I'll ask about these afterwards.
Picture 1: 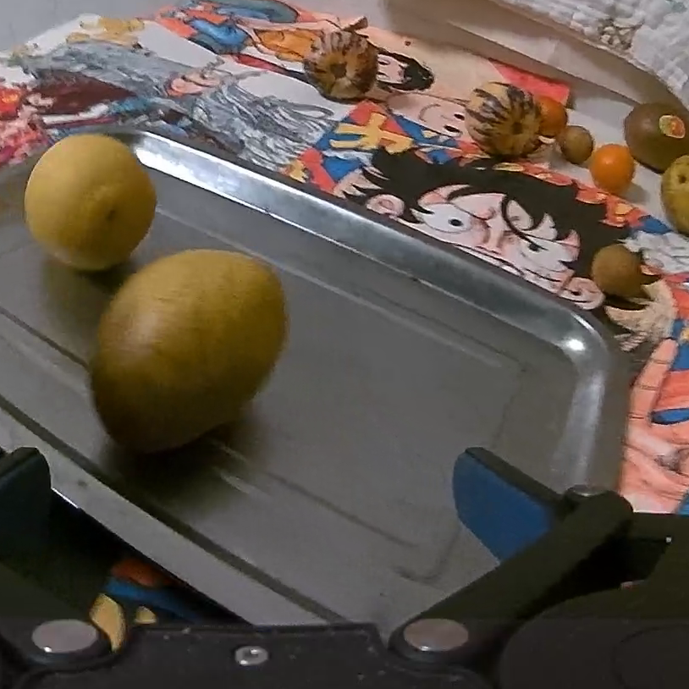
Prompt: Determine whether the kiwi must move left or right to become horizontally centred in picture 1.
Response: left

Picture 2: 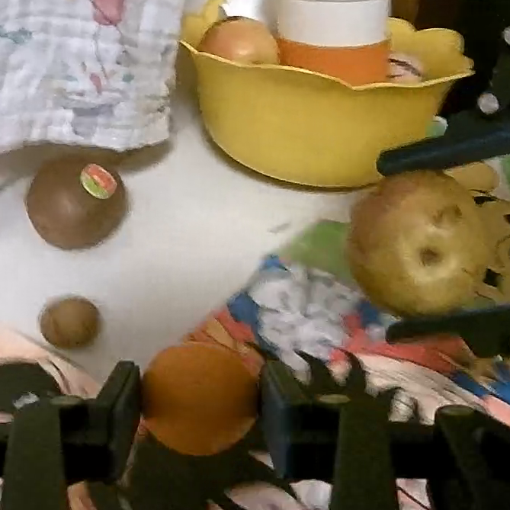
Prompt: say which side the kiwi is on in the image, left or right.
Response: left

